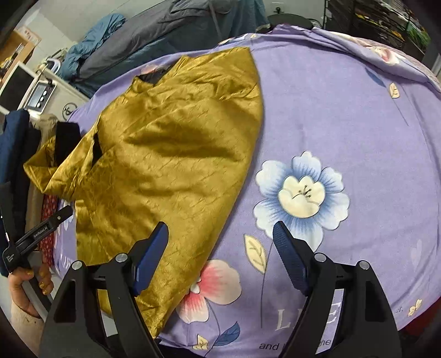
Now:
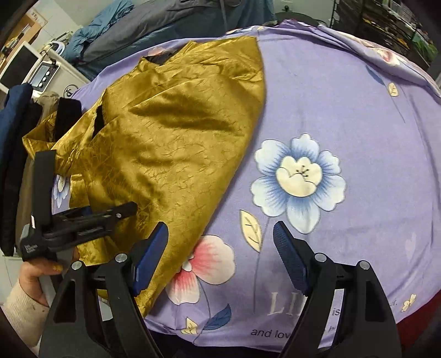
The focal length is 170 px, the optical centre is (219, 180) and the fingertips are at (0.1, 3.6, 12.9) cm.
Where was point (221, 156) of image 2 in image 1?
[221, 184]
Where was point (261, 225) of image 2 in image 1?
[265, 248]
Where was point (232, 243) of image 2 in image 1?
[237, 266]
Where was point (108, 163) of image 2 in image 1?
[109, 192]
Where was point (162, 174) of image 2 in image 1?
[163, 204]
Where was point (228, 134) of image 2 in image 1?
[226, 160]
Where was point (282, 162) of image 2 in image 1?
[284, 183]
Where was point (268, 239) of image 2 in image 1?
[272, 260]
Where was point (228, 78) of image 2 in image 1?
[223, 98]
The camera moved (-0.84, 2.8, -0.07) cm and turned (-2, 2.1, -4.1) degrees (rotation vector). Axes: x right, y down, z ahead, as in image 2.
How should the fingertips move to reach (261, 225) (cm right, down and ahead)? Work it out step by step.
Same point in image 1: (265, 248)
Lens distortion: too large to triangulate
Depth by eye ≈ 21.4 cm
Right of the camera ≈ 5.4 cm
Down from the camera ≈ 5.9 cm
From the fingertips = (right, down, depth) − fingertips = (5.4, 5.9, 21.4) − (0.1, 3.6, 12.9) = (5.3, 2.3, 8.5) cm
If I closed now, would that point be between the fingertips? no
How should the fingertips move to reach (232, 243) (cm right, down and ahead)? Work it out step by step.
Same point in image 1: (237, 266)
Lens distortion: too large to triangulate
Depth by eye ≈ 21.8 cm
Right of the camera ≈ 1.7 cm
Down from the camera ≈ 8.5 cm
From the fingertips = (right, down, depth) − fingertips = (1.7, 8.5, 21.8) − (0.1, 3.6, 12.9) = (1.6, 4.9, 8.9) cm
If I closed now, would that point be between the fingertips? no
